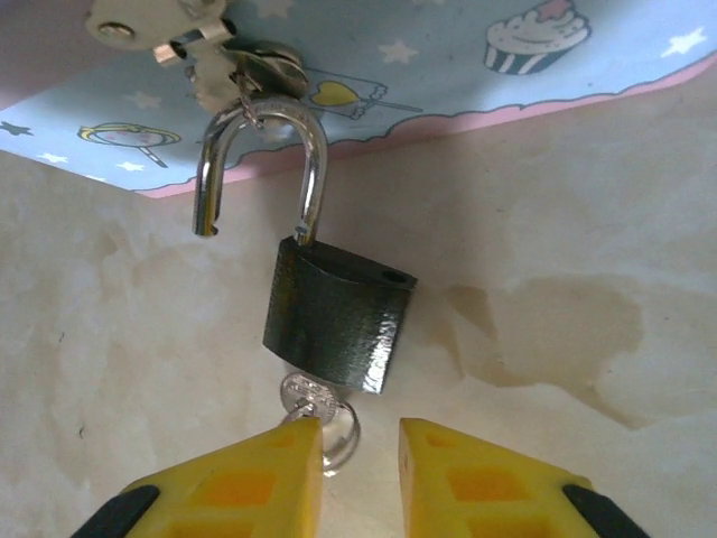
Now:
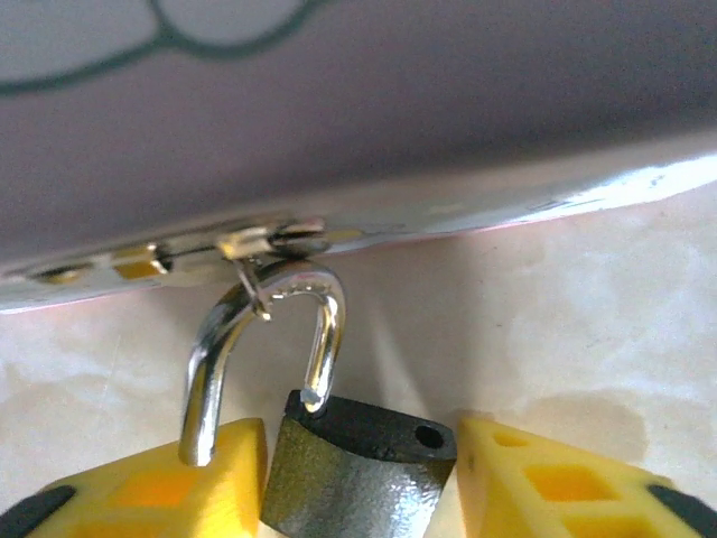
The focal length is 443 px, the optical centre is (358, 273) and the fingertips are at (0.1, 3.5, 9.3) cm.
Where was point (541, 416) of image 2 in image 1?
[532, 297]
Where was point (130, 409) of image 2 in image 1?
[214, 269]
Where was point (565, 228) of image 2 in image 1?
[573, 120]
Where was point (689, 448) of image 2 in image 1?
[691, 343]
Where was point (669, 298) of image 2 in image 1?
[681, 186]
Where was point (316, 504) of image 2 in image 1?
[300, 324]
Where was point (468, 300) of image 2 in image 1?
[474, 188]
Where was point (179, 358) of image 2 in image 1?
[250, 233]
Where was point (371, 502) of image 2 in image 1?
[340, 323]
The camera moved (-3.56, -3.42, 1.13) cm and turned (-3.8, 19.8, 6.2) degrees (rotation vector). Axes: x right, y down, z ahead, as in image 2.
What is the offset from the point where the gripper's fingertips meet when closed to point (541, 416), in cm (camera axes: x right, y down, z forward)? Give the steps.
In image 1: (532, 297)
Lens distortion: small
Corrected for the turn = (532, 297) rotated by (3.8, -19.8, -6.2) degrees = (371, 257)
Parallax in x = 371 - 541 = -170 px
Pixels from centre = 371 - 358 = 13 px
Depth = (focal length * move right - pixels from centre * move ahead) / parallax = (443 * (-3.56) - 13 * 1.13) / (-170) = (-1577.08 - 14.69) / (-170) = -1591.77 / (-170) = 9.4 cm
Right of the camera = (x - centre x) * depth / focal length = (541 - 358) * 9.4 / 443 = 3.9 cm
Down from the camera = (y - centre y) * depth / focal length = (416 - 273) * 9.4 / 443 = 3.0 cm
Offset = (right, down, depth) - fingertips = (3.9, 3.0, 9.4) - (0.1, 3.5, 9.3) = (3.8, -0.5, 0.1) cm
Between the fingers? maybe
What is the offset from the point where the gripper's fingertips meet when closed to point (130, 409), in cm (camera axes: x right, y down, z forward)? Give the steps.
In image 1: (214, 269)
Lens distortion: small
Corrected for the turn = (214, 269) rotated by (3.8, -19.8, -6.2) degrees = (13, 264)
Parallax in y = 264 - 409 = -145 px
Pixels from centre = 264 - 273 = -9 px
Depth = (focal length * move down - pixels from centre * move ahead) / parallax = (443 * (-3.42) - (-9) * 1.13) / (-145) = (-1515.06 - (-10.17)) / (-145) = -1504.89 / (-145) = 10.4 cm
Right of the camera = (x - centre x) * depth / focal length = (130 - 358) * 10.4 / 443 = -5.4 cm
Down from the camera = (y - centre y) * depth / focal length = (409 - 273) * 10.4 / 443 = 3.2 cm
Offset = (right, down, depth) - fingertips = (-5.4, 3.2, 10.4) - (0.1, 3.5, 9.3) = (-5.5, -0.3, 1.1) cm
Between the fingers? no
